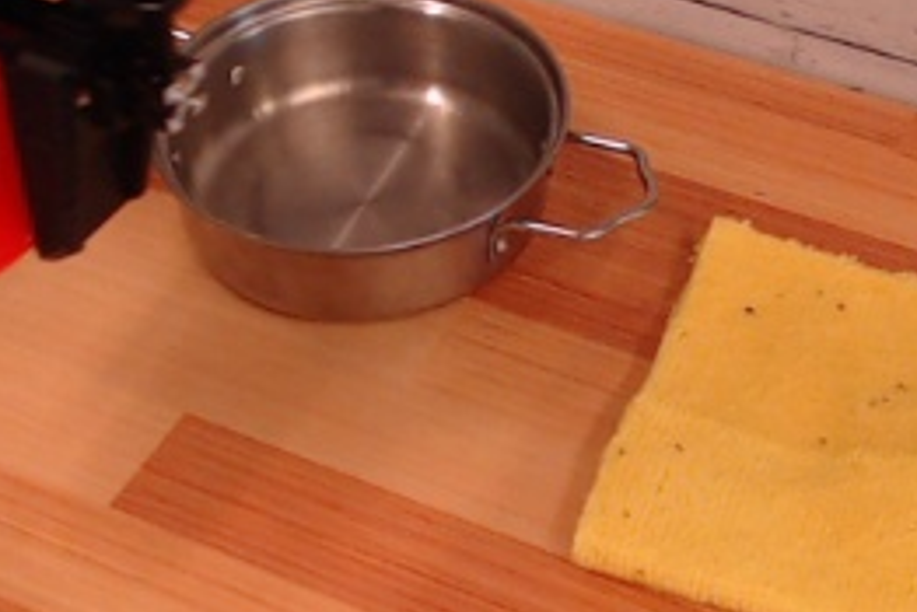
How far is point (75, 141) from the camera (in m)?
0.379
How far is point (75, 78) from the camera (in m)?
0.370
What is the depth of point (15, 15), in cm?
38.4
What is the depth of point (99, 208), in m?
0.411
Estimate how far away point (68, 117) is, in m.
0.375
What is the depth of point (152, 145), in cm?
40.7
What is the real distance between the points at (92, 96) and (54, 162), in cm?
1.6
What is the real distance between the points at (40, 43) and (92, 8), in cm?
1.1
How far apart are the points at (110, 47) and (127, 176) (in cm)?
4.4
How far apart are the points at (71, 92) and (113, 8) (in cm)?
1.7
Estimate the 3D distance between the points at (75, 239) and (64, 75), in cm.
4.2
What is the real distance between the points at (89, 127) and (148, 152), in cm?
2.9
